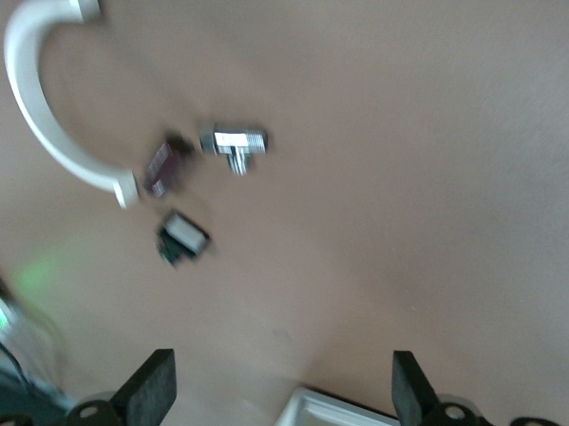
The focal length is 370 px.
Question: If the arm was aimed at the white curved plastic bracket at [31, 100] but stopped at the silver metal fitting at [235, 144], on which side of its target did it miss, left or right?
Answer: right

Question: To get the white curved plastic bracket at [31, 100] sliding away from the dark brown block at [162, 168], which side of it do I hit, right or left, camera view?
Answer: right

